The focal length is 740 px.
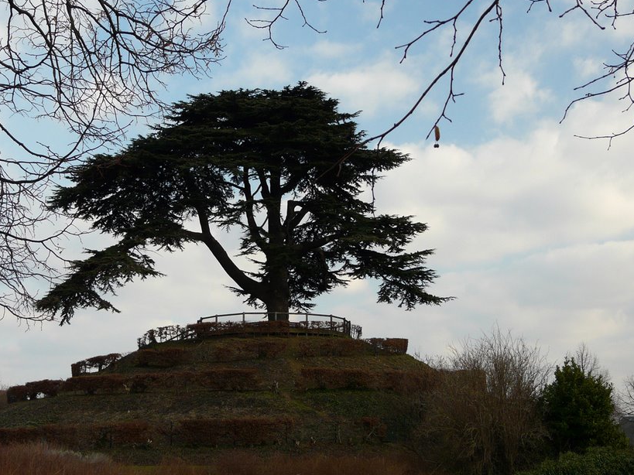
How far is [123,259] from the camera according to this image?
973 inches

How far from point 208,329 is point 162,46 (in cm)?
2172

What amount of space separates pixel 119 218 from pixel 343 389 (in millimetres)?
10628

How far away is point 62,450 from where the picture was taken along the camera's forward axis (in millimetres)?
18114

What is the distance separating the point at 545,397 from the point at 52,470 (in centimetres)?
1246

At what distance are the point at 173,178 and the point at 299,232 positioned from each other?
208 inches

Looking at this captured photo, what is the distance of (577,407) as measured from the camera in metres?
19.3

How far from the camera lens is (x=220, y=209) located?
2777 cm

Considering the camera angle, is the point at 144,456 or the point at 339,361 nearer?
the point at 144,456

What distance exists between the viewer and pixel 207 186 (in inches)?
1102

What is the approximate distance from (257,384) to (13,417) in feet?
25.7

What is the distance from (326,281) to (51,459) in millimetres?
15303

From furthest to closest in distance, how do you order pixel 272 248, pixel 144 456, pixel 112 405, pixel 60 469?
pixel 272 248 > pixel 112 405 > pixel 144 456 > pixel 60 469

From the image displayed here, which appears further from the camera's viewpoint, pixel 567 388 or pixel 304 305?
pixel 304 305

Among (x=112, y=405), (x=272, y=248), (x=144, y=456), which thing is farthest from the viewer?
(x=272, y=248)

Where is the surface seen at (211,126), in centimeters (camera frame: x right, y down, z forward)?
(-408, -431, 2852)

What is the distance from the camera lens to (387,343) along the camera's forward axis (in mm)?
28242

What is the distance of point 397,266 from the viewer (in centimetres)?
2744

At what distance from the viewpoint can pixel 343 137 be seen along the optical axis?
27.1 meters

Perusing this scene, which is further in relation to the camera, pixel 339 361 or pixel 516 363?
pixel 339 361

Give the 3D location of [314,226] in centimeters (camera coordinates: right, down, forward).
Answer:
(-9, -43, 2799)

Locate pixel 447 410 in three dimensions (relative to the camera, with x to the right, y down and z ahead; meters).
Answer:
(3.31, 4.38, 19.08)

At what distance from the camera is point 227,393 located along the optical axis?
23.3 m
